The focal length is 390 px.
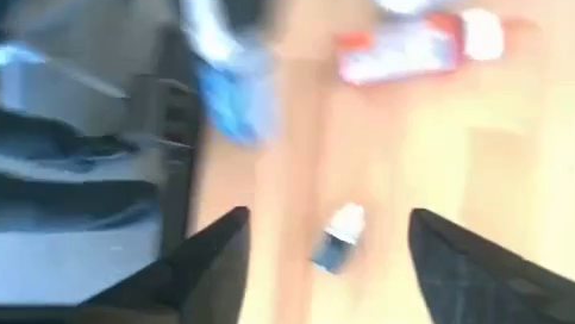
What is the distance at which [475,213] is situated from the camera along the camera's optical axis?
0.252 m

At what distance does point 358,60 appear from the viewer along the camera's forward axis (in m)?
0.243

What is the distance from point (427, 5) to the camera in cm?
26.7

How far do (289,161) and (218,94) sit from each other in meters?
0.191

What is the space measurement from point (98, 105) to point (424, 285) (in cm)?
132.1

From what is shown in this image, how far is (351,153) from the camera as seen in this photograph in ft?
0.899

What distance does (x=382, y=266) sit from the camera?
264 mm

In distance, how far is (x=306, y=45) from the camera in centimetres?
28.7

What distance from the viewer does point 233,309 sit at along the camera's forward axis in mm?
88

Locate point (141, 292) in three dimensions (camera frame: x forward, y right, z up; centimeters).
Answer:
(6.2, -2.3, -2.1)

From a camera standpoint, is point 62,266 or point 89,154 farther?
point 62,266

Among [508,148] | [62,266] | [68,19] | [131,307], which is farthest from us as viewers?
[68,19]

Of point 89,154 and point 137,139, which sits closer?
point 137,139

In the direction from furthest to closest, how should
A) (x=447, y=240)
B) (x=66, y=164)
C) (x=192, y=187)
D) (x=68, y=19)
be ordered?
(x=68, y=19)
(x=66, y=164)
(x=192, y=187)
(x=447, y=240)

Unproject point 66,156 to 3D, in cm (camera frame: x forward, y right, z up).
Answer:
(104.2, -59.8, 1.5)

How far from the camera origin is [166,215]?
0.302m

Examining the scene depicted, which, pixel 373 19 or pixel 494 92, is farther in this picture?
pixel 373 19

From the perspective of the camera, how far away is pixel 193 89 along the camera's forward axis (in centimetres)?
28.3

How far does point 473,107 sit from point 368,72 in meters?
0.076

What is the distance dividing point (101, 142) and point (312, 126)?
1032 mm

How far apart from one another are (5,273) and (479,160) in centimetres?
149.7

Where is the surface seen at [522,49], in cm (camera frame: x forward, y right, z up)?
(25.0, 15.5, 7.4)

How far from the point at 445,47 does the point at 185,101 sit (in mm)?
176
